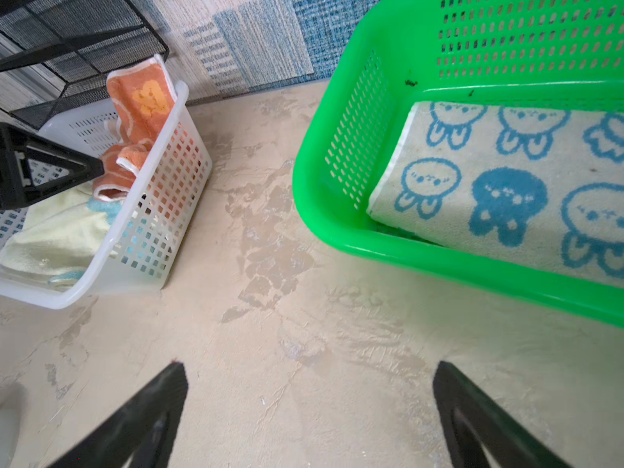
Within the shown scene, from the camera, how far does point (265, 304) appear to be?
274 millimetres

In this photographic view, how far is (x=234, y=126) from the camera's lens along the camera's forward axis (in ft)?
1.395

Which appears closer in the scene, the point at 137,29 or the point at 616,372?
the point at 616,372

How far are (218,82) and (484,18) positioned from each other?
0.420m

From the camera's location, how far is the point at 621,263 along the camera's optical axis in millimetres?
170

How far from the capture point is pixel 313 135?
0.209m

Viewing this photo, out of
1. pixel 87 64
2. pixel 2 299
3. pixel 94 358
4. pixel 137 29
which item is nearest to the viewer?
pixel 94 358

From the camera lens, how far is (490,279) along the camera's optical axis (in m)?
0.125

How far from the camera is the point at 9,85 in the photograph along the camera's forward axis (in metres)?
0.559

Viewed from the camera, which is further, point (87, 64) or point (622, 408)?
point (87, 64)

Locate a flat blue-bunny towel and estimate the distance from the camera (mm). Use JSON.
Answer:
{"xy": [547, 182], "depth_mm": 205}

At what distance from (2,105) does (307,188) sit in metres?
0.783

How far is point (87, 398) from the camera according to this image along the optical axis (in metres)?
0.305

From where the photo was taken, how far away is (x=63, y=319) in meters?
0.379

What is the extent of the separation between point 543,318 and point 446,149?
0.487 ft

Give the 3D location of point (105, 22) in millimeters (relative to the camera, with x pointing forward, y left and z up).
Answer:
(428, 341, 328)

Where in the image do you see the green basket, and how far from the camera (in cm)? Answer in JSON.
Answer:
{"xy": [344, 121], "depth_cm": 22.9}

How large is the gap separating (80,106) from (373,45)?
0.448 m

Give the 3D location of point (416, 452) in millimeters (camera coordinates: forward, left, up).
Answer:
(186, -73, -142)
